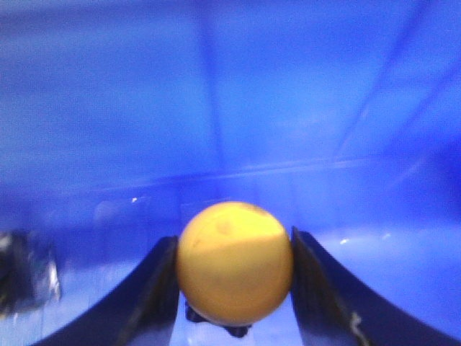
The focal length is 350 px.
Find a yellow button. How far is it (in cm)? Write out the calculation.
Position in the image: (234, 261)
Opposite edges: (234, 202), (234, 326)
Size in pixels = 326 - 202 = 124 px
Physical size: about 3.8 cm
Depth = focal length * physical size / size in pixels = 350 * 3.8 / 124 = 10.7 cm
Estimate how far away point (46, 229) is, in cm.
20.0
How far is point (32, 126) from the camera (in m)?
0.140
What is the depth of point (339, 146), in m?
0.196
